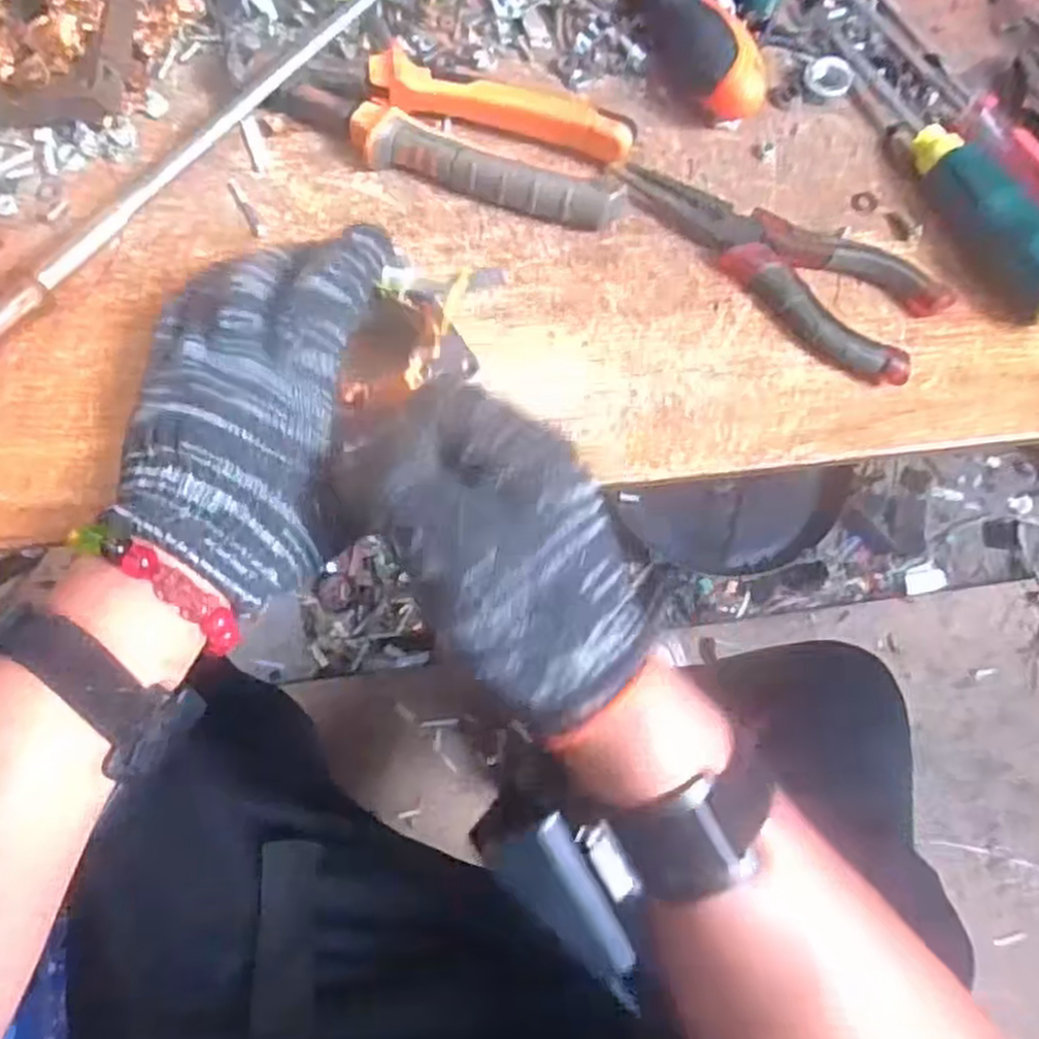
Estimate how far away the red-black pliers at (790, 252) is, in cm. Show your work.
Edge pixels: (620, 165), (923, 317)
Real size across the view: about 15.6 cm
Apparent size = sqrt((923 - 620)^2 + (317 - 165)^2) = 339 px
Focal length: about 800 px
Distance from the camera = focal length * real size / apparent size = 800 * 15.6 / 339 = 36.8 cm
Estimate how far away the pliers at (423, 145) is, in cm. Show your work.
Edge pixels: (274, 94), (616, 220)
Real size across the view: about 17.2 cm
Apparent size = sqrt((616 - 274)^2 + (220 - 94)^2) = 364 px
Distance from the camera = focal length * real size / apparent size = 800 * 17.2 / 364 = 37.8 cm
